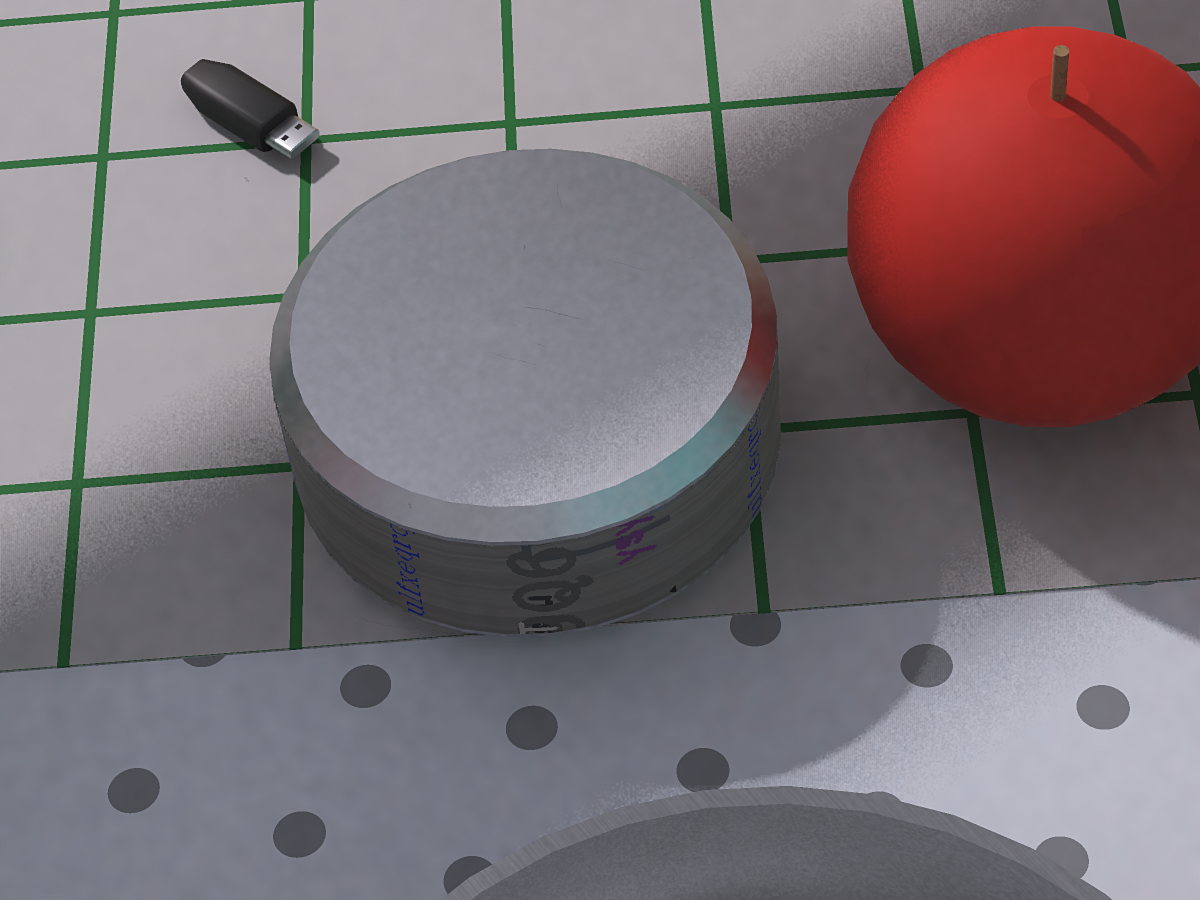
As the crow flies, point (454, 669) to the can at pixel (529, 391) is 4.9 cm.
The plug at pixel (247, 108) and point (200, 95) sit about 1.1 cm from each other.
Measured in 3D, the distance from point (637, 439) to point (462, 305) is 4.2 cm.
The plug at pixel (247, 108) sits 56.5 cm from the camera.
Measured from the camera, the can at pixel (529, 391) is 48.3 cm away.
